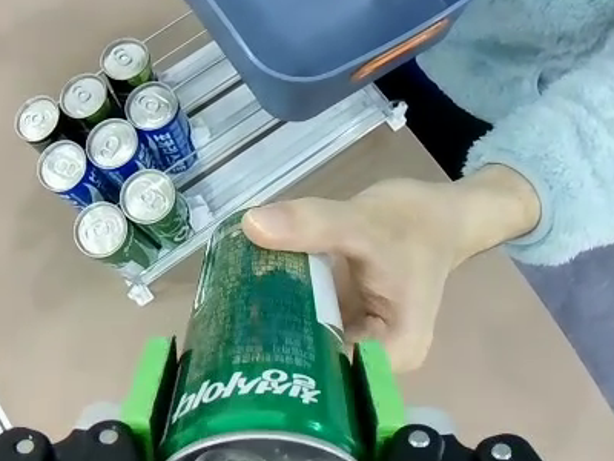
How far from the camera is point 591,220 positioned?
0.334 metres

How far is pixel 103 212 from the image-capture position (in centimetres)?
47.9

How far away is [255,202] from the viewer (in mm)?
626

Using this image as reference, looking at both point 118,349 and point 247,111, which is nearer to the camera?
point 118,349

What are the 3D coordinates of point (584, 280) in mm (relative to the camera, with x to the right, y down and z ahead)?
(858, 157, 1562)

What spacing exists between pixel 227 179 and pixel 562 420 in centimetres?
49.3

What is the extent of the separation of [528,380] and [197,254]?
0.413 metres

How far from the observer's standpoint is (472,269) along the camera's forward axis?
0.625m

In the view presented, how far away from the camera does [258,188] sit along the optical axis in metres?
0.630

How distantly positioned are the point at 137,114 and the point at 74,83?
9.2cm

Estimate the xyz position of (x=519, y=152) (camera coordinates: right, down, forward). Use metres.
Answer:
(0.135, -0.048, 0.330)

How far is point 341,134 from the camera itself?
0.647m

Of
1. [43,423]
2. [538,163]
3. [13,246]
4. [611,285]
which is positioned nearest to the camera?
[538,163]

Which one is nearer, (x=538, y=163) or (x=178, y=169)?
(x=538, y=163)

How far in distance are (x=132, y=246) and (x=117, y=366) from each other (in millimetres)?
156

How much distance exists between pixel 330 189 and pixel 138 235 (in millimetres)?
228

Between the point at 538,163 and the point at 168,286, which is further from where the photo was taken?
the point at 168,286

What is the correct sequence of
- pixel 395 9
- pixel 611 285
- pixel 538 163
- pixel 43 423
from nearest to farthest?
pixel 538 163 < pixel 395 9 < pixel 43 423 < pixel 611 285

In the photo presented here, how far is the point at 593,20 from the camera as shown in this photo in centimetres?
44.7

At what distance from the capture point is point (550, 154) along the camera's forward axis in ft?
1.078

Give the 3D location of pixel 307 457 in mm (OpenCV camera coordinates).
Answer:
(1, 45, 104)

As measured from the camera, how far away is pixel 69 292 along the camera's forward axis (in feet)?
1.977

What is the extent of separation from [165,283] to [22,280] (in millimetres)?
181
